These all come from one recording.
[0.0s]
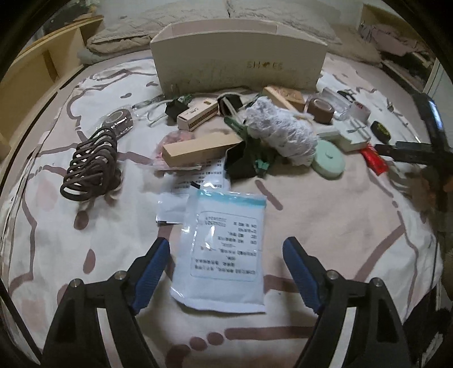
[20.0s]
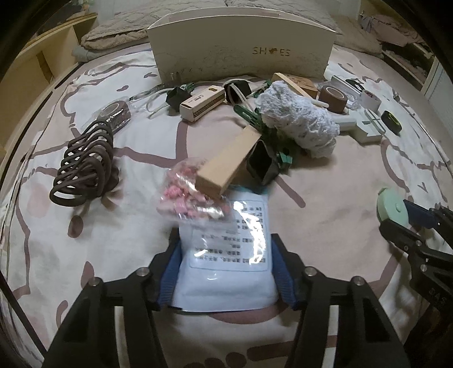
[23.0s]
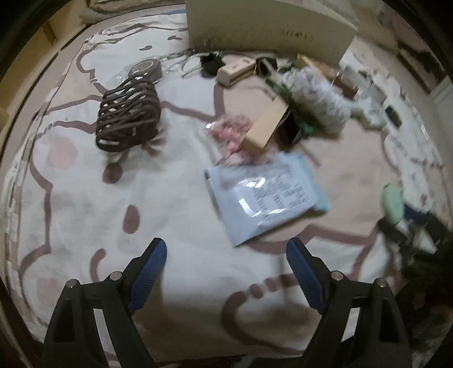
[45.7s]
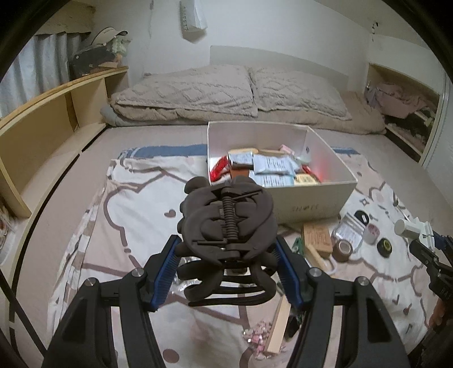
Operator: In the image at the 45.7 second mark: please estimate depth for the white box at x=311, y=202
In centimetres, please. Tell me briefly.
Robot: It's roughly 27.2 cm from the lens.
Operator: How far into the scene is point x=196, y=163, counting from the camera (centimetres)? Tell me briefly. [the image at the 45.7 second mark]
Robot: It's about 43.2 cm away.
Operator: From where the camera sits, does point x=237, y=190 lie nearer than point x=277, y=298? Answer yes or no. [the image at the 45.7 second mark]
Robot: yes
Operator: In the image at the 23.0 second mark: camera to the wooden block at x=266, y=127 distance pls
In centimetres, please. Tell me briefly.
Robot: About 12.9 cm from the camera.
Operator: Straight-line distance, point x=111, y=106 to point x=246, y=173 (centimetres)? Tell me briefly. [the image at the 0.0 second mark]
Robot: Roughly 24.1 cm in a straight line.
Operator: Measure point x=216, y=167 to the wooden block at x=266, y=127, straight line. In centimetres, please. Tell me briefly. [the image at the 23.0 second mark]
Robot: Roughly 5.1 cm in a straight line.
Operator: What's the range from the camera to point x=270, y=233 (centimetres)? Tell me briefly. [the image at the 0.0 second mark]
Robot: Approximately 11.9 cm.
